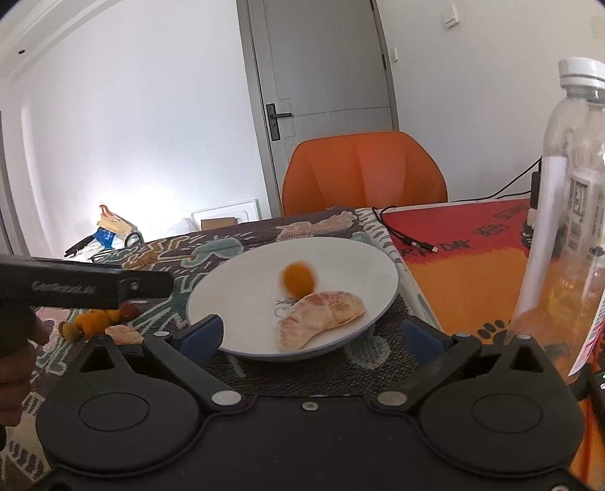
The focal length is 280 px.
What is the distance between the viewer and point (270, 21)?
1327 millimetres

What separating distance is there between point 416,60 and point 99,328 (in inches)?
61.30

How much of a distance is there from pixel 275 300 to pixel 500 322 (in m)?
0.235

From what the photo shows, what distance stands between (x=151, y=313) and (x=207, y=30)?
1.870 metres

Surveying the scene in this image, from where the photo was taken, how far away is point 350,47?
55.77 inches

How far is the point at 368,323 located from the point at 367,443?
151 mm

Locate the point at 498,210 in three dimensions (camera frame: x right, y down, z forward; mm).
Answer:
(379, -79, 475)

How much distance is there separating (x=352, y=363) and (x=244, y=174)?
1.678 metres

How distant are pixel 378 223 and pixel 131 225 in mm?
1919

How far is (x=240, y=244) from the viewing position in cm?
47.3

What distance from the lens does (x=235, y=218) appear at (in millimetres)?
1793

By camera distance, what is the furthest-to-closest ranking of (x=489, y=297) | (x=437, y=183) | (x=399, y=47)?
(x=399, y=47) > (x=437, y=183) > (x=489, y=297)

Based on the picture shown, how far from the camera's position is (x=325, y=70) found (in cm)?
148.0

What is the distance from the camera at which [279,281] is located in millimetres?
328

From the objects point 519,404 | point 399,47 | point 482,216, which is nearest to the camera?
point 519,404

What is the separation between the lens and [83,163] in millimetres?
1595

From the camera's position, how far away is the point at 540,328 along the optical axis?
0.175 metres

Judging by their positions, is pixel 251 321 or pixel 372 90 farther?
pixel 372 90

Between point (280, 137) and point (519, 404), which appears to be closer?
point (519, 404)

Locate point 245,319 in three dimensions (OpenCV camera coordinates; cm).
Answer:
(-6.5, 7.0, 27.2)

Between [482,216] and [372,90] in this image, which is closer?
[482,216]

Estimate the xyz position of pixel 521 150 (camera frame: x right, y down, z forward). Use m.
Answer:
(0.625, -0.293, 0.623)

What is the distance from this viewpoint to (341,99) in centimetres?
155.6
